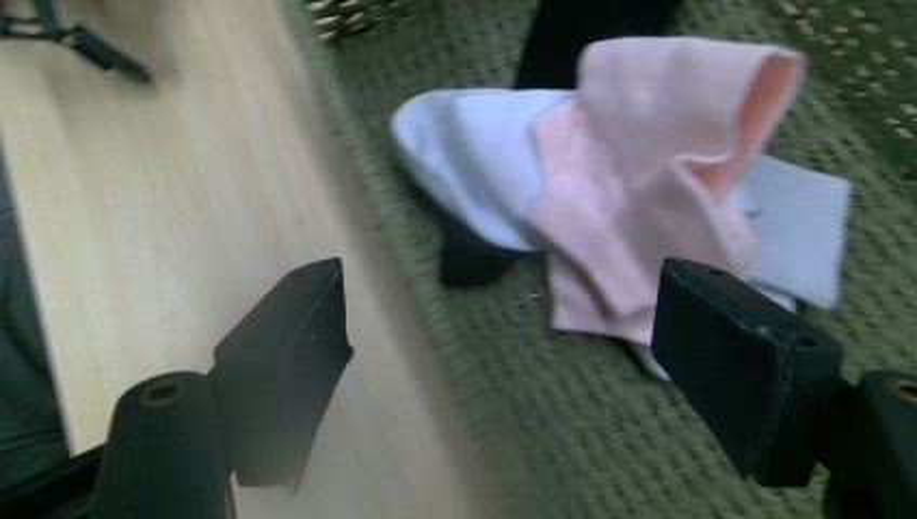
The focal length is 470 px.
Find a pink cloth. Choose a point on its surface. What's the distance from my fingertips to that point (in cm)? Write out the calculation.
Where the fingertips would meet: pixel (494, 286), depth ≈ 11.2 cm
Pink cloth: pixel (652, 141), depth ≈ 20.5 cm
Ahead = object depth - fingertip depth = 20.5 - 11.2 = 9.3 cm
Right of the fingertips ≈ 7.6 cm
Down from the fingertips ≈ -5.8 cm
Total distance = √(ahead² + right² + down²) = √(9.3² + 7.6² + (-5.8)²) = 13.3 cm
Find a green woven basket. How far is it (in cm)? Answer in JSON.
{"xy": [597, 448], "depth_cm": 21.8}
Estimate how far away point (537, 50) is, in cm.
26.6
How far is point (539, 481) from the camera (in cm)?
21.7
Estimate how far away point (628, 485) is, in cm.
21.4
